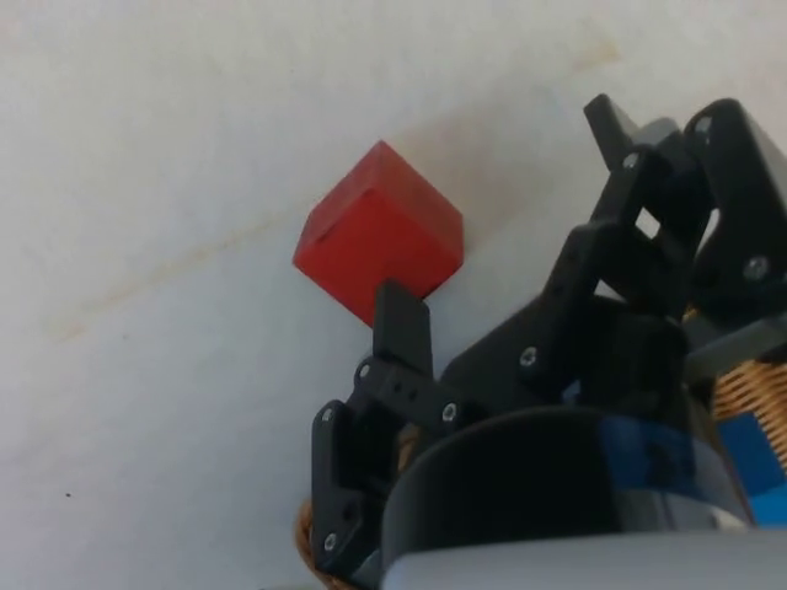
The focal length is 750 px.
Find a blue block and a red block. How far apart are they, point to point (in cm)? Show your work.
Blue block: pixel (753, 457), depth ≈ 33.6 cm
Red block: pixel (380, 234), depth ≈ 28.4 cm
Offset across the image ≈ 19.0 cm
Depth offset = 33.6 − 28.4 = 5.2 cm
Total distance = √(offset across the image² + depth offset²) = √(19.0² + 5.2²) = 19.7 cm
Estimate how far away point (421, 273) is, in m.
0.292
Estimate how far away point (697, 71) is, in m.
0.296
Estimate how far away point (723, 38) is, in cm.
28.9
